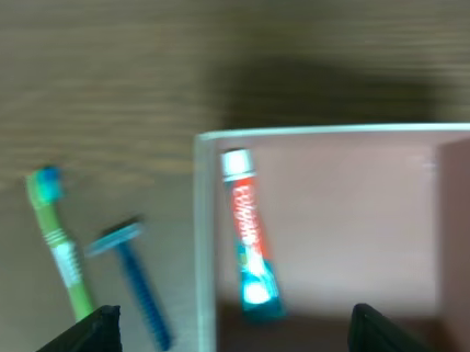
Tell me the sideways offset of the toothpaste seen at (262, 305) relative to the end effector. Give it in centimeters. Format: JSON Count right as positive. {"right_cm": 3.1}
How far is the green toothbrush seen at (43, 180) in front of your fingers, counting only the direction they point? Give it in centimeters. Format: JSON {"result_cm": 22.1}
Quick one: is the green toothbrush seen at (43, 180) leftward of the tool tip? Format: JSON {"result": true}
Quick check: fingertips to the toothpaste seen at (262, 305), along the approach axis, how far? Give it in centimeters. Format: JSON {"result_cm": 16.7}
